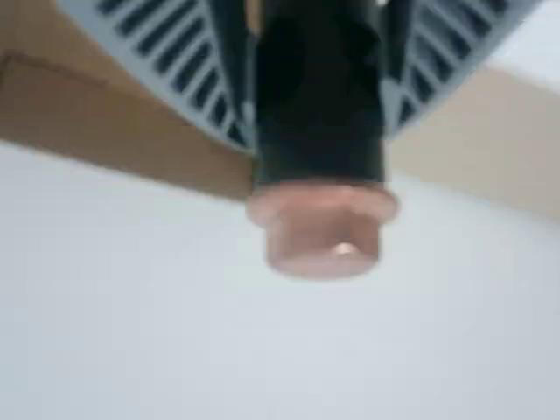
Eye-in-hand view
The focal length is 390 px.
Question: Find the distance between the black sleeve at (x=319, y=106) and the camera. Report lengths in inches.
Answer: ~4.1 inches

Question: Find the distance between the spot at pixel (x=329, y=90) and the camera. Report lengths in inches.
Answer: ~4.2 inches

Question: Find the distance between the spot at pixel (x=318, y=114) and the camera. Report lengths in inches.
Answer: ~4.1 inches

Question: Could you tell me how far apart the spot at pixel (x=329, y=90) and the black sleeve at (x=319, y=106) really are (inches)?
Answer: ~0.2 inches

